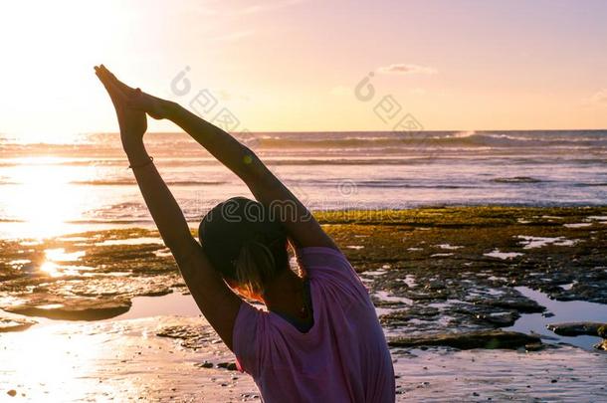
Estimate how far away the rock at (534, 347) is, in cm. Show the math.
Edge pixels: (524, 348), (545, 345)
Actual size ≈ 22.4 cm
Apparent size = sqrt((545 - 524)^2 + (348 - 345)^2) = 21 px
Focal length ≈ 770 px
Distance = focal length * actual size / apparent size = 770 * 22.4 / 21 = 821.3 cm
